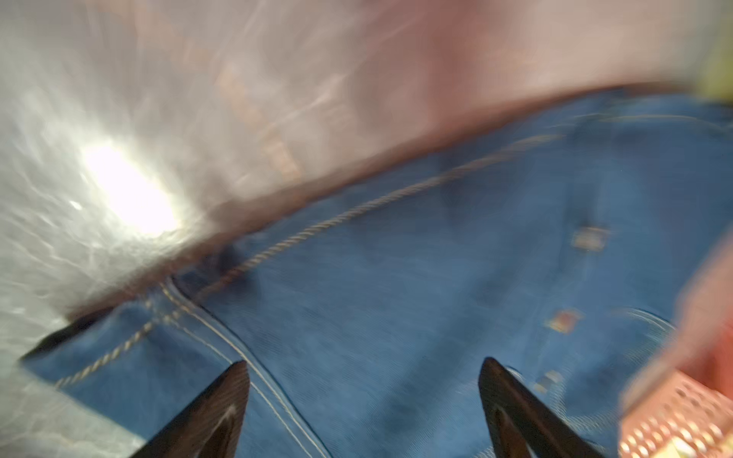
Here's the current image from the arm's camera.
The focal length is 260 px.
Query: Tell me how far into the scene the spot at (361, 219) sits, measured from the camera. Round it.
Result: 5 in
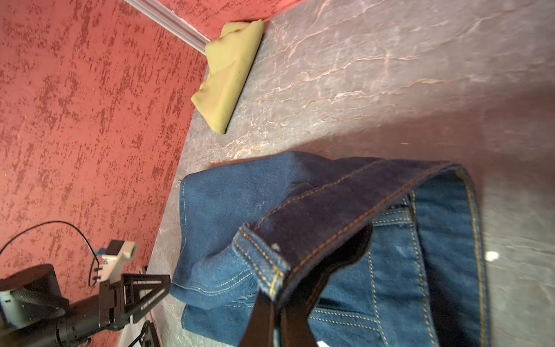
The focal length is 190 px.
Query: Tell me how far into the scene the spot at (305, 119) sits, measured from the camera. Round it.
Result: 11 in
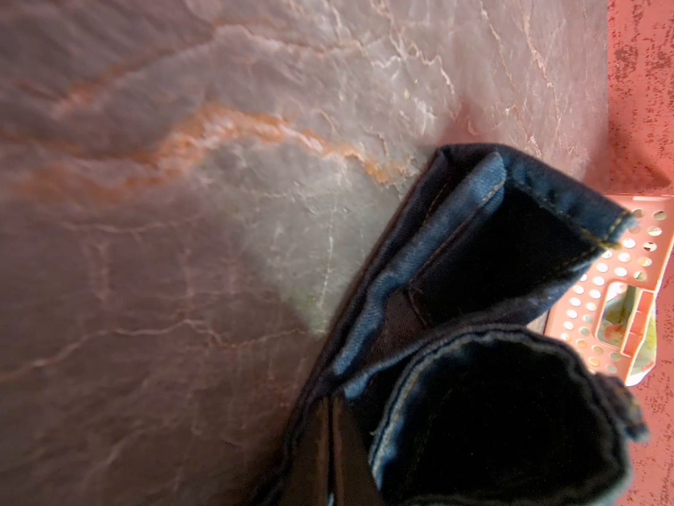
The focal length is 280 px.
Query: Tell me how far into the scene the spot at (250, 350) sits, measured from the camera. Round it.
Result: 3 in
